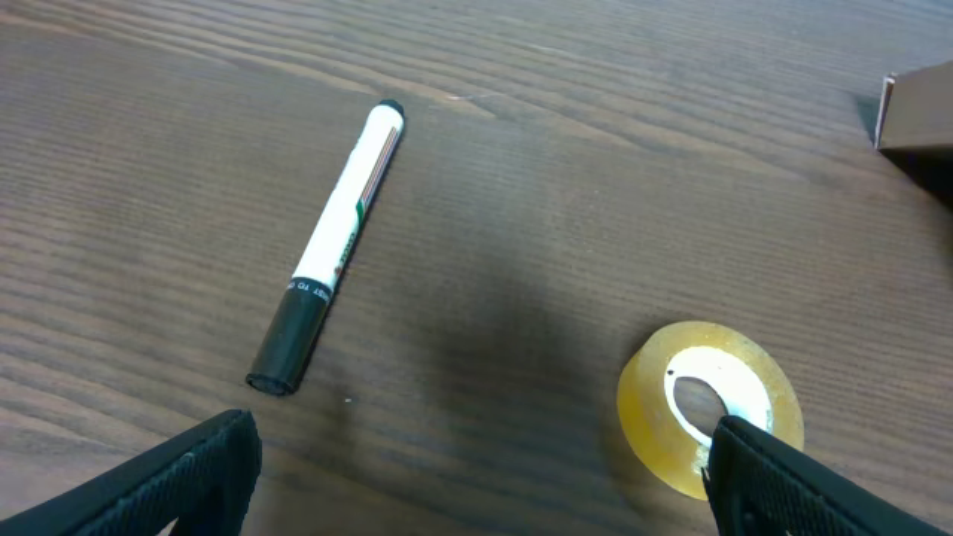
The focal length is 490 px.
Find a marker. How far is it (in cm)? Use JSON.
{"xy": [286, 349], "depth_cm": 16.0}
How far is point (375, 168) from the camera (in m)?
0.208
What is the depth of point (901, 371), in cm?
18.8
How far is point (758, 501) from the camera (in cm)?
7.8
